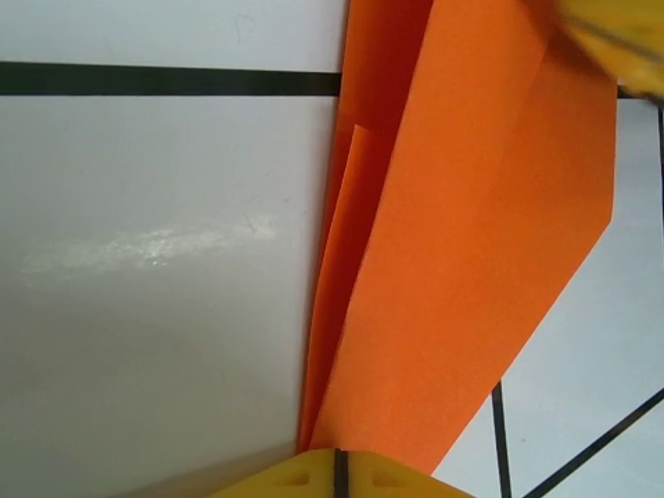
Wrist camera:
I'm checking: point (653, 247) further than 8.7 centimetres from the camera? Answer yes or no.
yes

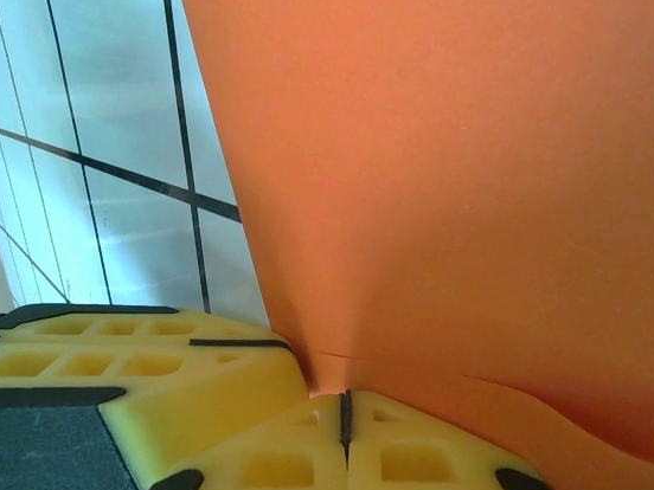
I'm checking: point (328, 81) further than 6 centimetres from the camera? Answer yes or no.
yes

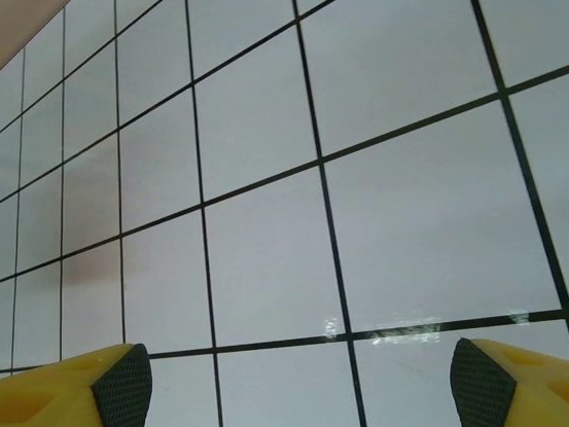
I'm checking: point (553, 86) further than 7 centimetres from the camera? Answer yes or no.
yes

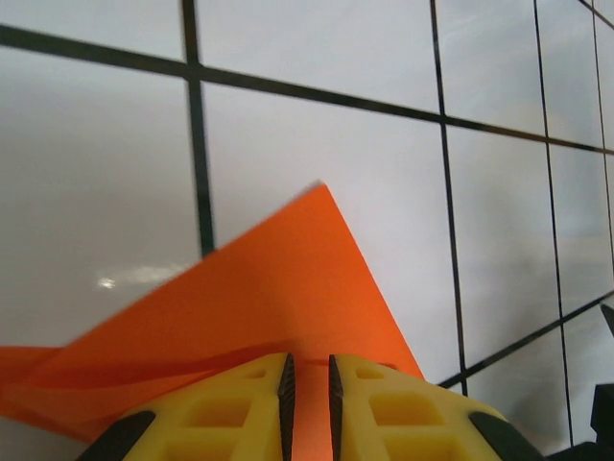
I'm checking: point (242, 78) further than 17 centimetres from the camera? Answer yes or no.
no

